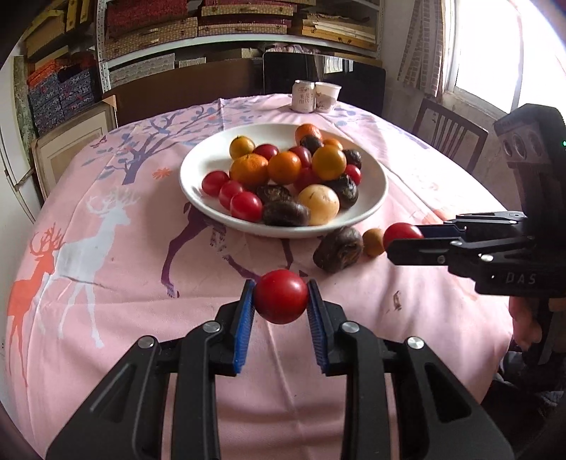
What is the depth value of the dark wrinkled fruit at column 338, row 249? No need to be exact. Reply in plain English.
In this image, the depth of the dark wrinkled fruit at column 338, row 249 is roughly 16 cm.
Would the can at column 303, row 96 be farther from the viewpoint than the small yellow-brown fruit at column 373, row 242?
Yes.
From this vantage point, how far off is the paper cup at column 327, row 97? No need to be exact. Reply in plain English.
The paper cup at column 327, row 97 sits 51 cm from the camera.
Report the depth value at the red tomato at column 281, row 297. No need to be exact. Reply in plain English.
The red tomato at column 281, row 297 has a depth from the camera of 10 cm.
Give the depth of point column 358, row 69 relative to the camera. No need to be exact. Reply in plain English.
Looking through the camera, point column 358, row 69 is about 113 cm away.
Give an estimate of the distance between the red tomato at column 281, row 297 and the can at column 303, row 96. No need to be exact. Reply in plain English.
As the crow flies, the red tomato at column 281, row 297 to the can at column 303, row 96 is 56 cm.
